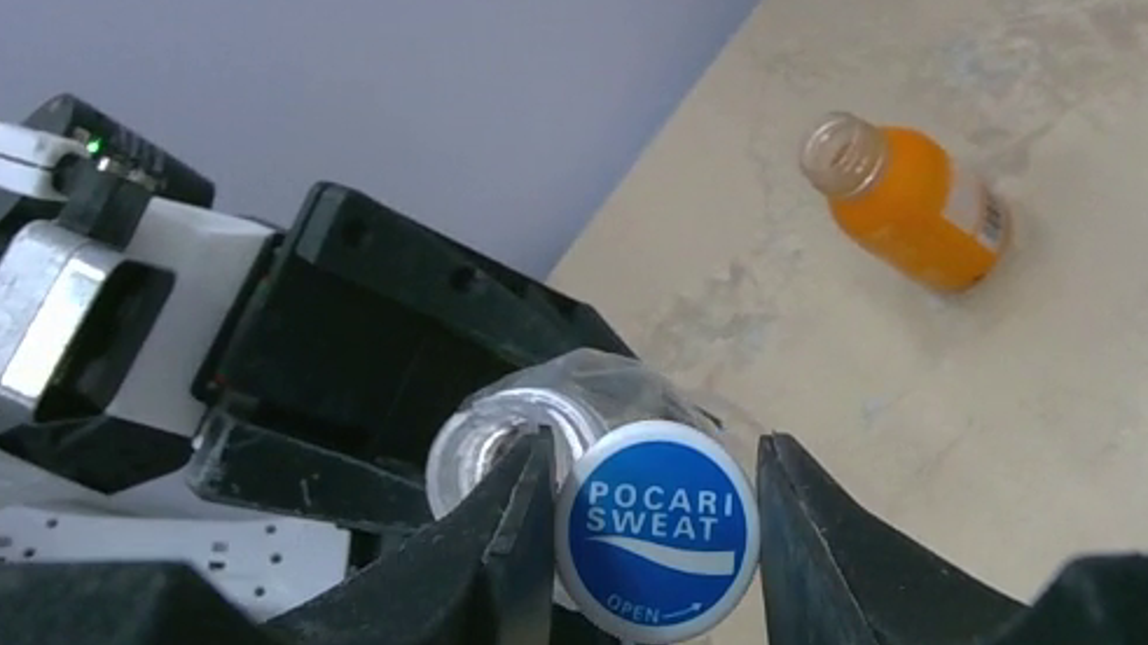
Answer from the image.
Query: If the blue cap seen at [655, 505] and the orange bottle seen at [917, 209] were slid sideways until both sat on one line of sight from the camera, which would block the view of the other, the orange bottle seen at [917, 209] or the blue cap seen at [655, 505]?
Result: the blue cap
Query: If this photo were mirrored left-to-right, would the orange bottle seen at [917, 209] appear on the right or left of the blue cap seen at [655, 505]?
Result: left
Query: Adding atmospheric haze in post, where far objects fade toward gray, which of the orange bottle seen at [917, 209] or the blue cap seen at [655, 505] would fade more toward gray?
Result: the orange bottle
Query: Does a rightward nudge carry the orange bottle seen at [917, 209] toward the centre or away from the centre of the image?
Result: away from the centre
